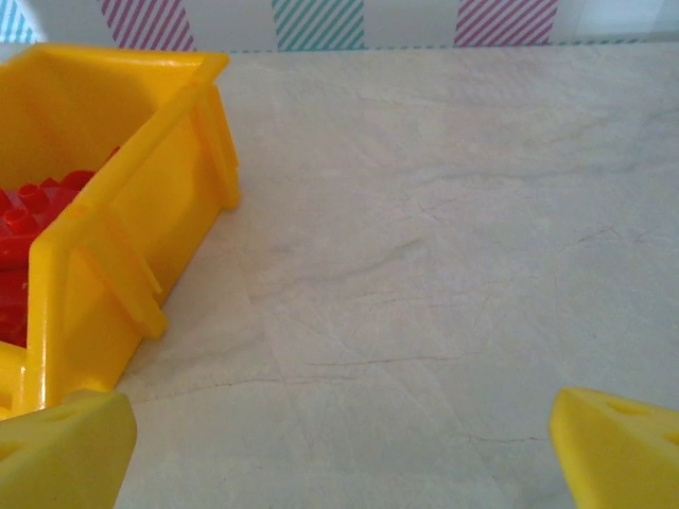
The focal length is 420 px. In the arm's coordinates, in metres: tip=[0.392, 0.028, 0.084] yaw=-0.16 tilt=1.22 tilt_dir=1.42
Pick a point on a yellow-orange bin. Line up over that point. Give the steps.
Yellow-orange bin: pixel (128, 223)
Spot straight below the gripper: (350, 497)
Offset right in the image ≈ -0.083 m
Offset up in the image ≈ 0.085 m
Image right, in the arm's axes = (cos(yaw), sin(yaw)) = (cos(-0.16), sin(-0.16)) = (0.987, -0.159)
Image up, in the arm's axes = (-sin(yaw), cos(yaw)) = (0.159, 0.987)
Move = offset right × image right + offset up × image up = -0.083 × (0.987, -0.159) + 0.085 × (0.159, 0.987) = (-0.068, 0.097) m
New position = tip + move = (0.392, 0.028) + (-0.068, 0.097) = (0.324, 0.125) m
Distance to move = √((-0.068)² + 0.097²) = 0.118 m
Lined up already (within 0.02 m)? 0.118 ≥ 0.02, so no
